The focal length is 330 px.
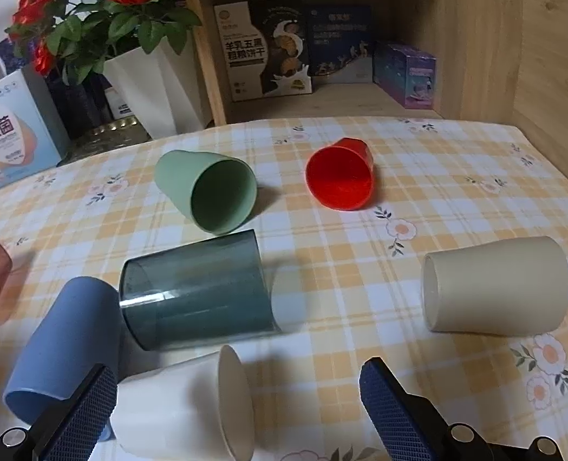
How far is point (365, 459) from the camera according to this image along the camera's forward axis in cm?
15.5

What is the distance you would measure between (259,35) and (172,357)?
617 mm

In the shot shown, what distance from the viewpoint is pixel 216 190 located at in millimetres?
331

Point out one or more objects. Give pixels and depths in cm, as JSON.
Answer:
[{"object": "wooden shelf", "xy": [349, 99], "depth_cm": 64.9}, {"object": "white cup", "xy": [181, 408], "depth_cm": 13.1}]

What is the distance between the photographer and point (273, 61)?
634 millimetres

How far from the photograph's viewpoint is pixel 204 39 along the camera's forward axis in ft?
1.337

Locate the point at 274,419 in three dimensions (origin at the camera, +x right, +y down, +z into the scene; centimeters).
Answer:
(-0.3, 11.2, 17.8)

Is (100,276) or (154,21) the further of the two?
(154,21)

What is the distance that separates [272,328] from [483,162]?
39.0 cm

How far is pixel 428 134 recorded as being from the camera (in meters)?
0.469

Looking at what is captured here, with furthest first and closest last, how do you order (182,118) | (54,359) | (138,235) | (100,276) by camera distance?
(182,118)
(138,235)
(100,276)
(54,359)

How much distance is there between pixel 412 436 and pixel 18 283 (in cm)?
38.9

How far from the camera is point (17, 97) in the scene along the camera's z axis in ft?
1.529

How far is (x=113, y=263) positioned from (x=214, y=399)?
215 millimetres

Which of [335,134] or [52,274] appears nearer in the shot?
[52,274]

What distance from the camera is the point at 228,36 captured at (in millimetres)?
585

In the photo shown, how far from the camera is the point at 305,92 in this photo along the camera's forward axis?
0.685m

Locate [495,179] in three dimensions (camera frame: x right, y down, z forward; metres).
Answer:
(0.277, -0.075, 0.372)
